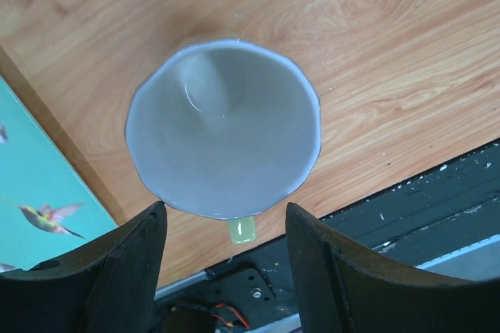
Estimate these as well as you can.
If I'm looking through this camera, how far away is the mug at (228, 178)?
about 15.1 centimetres
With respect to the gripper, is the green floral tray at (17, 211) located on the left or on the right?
left
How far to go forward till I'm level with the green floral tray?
about 5.5 centimetres
